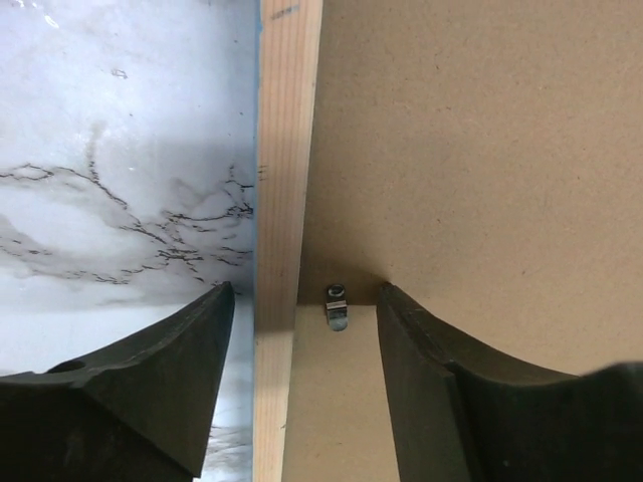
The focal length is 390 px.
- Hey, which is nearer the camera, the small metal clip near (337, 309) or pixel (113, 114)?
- Pixel (113, 114), I think.
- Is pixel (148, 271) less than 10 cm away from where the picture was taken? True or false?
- False
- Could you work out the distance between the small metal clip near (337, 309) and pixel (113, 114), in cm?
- Around 10.1 cm.
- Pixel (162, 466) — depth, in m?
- It's roughly 0.081 m from the lens.
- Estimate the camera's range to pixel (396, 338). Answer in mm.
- It's 110 mm away.
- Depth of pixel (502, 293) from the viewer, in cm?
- About 16.5 cm from the camera.
